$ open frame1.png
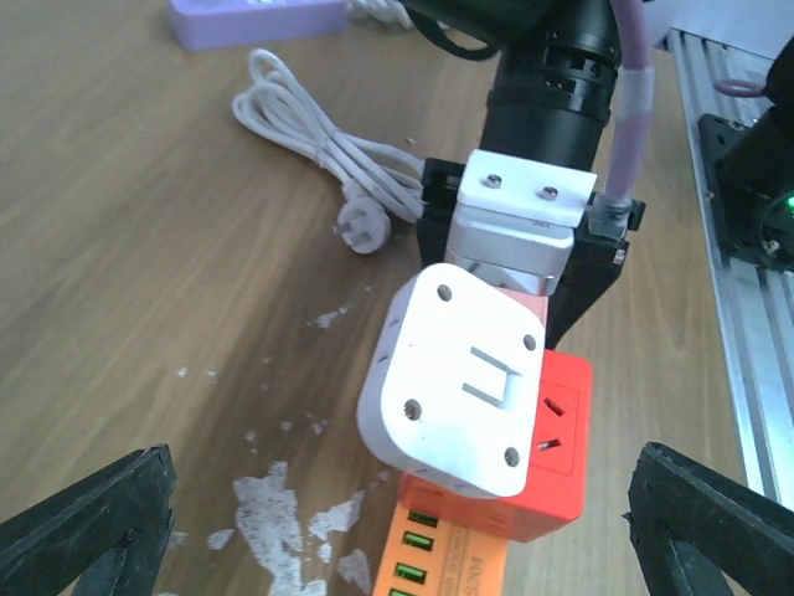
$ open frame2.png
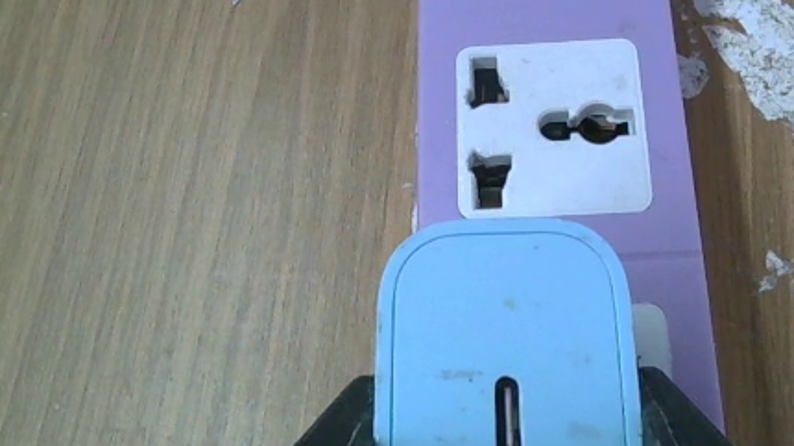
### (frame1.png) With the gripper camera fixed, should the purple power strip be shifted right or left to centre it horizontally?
right

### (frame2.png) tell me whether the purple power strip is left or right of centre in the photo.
right

